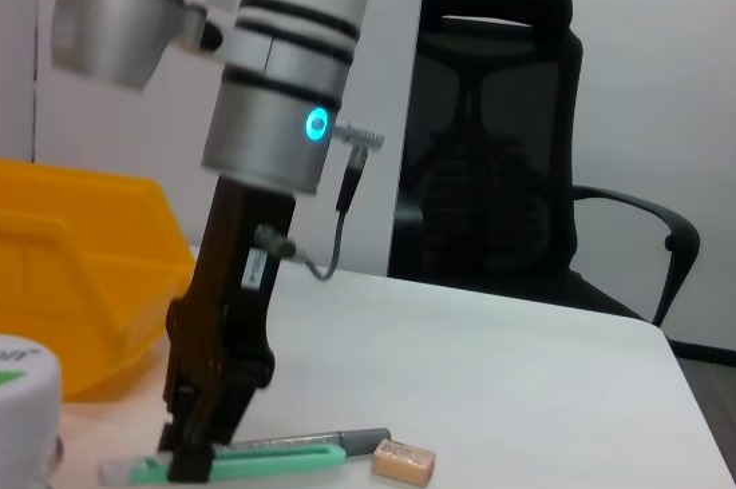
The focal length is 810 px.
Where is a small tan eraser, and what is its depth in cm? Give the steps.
Location: (398, 461)
Endpoints: (373, 454), (432, 471)
Size in the image = sqrt((432 - 373)^2 + (471 - 454)^2) = 61 px
Physical size ≈ 3.4 cm
Distance = focal length * physical size / size in the image = 810 * 3.4 / 61 = 45.1 cm
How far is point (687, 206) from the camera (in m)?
2.410
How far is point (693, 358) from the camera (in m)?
2.660
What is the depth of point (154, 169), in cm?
86.9
